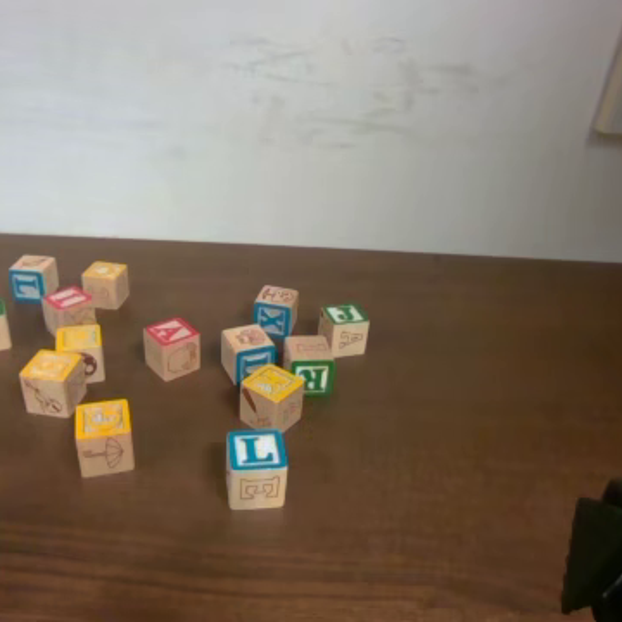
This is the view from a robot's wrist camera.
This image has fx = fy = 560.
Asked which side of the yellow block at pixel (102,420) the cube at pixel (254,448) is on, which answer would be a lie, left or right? Left
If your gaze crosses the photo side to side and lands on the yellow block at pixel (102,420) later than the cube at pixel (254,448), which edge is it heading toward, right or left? Left
